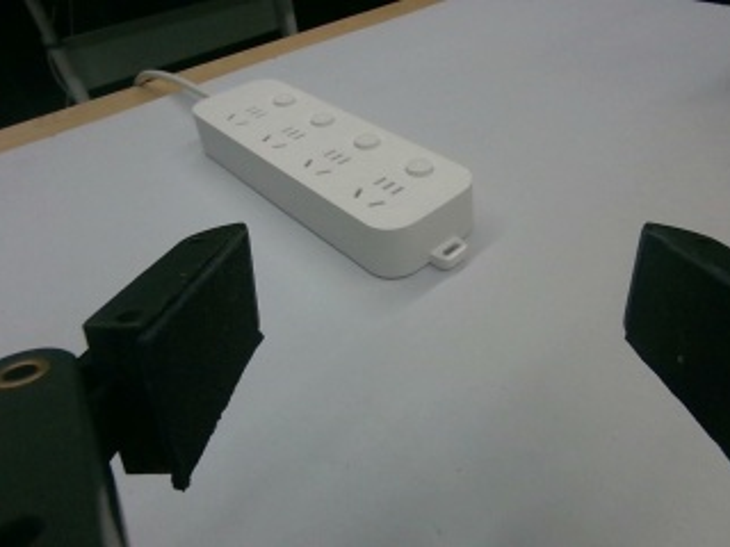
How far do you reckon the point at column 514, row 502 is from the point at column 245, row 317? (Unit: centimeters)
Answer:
11.5 centimeters.
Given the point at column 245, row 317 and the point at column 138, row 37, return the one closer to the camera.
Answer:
The point at column 245, row 317.
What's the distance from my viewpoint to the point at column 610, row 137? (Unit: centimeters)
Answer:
32.5 centimeters.
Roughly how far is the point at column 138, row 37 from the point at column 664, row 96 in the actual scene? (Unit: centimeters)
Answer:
179.2 centimeters.
